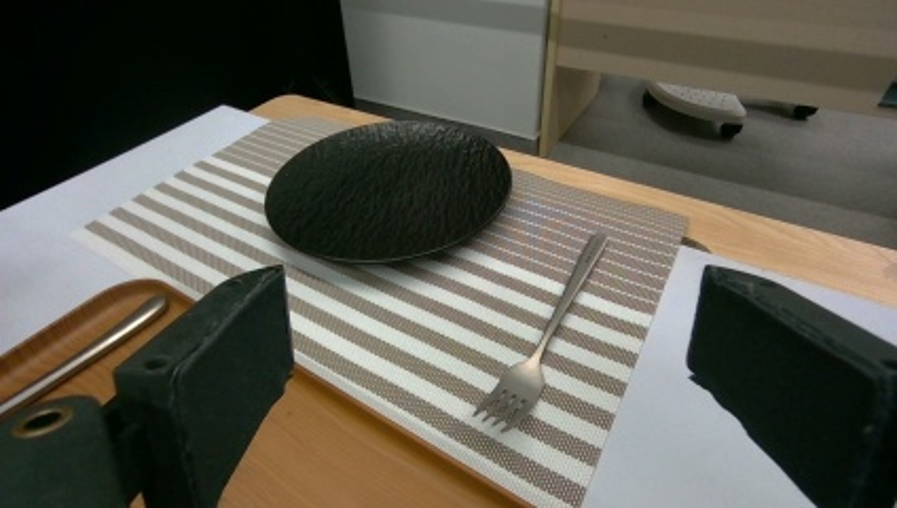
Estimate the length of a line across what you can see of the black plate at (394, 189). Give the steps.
Physical size ≈ 20.3 cm
Edge pixels: (267, 191), (508, 191)
Apparent size = 508 - 267 = 241 px
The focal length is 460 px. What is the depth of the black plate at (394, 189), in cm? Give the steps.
Depth = focal length * physical size / apparent size = 460 * 20.3 / 241 = 38.7 cm
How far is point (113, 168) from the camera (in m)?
0.476
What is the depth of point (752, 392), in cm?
8.1
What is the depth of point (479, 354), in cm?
28.5
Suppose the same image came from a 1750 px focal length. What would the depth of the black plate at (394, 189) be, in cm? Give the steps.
Depth = focal length * physical size / apparent size = 1750 * 20.3 / 241 = 147.4 cm
